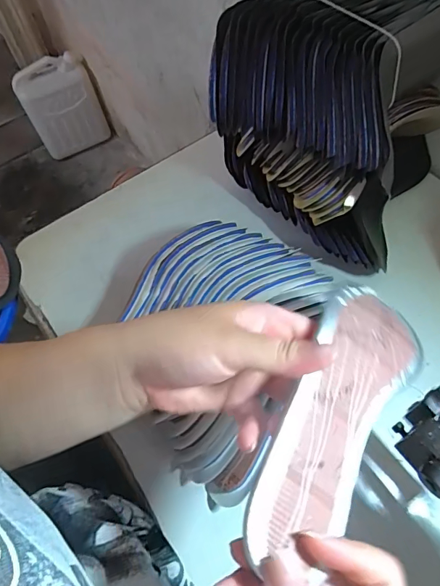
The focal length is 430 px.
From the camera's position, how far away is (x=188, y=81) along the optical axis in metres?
0.970

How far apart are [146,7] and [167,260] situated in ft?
2.569

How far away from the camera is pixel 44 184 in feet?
5.729

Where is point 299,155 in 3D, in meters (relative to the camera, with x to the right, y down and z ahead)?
(0.080, -0.137, 0.416)

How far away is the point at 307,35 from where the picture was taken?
0.350 meters

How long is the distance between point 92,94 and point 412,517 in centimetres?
165.3

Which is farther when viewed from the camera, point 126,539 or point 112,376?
point 126,539

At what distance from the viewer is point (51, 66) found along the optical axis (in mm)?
1506

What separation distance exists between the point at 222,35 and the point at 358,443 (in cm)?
34.1

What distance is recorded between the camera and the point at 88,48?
1440 mm

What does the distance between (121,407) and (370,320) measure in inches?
6.62

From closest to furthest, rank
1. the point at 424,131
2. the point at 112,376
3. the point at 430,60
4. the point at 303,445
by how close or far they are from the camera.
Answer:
the point at 303,445 < the point at 112,376 < the point at 430,60 < the point at 424,131

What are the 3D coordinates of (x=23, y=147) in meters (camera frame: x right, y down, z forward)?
(-0.815, -0.605, 1.773)

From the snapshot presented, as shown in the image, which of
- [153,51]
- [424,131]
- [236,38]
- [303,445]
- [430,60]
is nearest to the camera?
[303,445]

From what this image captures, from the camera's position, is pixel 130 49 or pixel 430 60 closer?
pixel 430 60

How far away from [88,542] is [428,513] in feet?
0.943

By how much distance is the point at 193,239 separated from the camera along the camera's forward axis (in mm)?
453

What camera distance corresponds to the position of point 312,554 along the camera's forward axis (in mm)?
207

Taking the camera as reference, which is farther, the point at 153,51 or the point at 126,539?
the point at 153,51

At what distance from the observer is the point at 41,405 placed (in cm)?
28.3

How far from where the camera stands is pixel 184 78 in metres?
0.979

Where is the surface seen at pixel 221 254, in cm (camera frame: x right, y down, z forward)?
(0.2, -4.1, 44.7)

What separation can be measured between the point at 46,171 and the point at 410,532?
176.5 cm
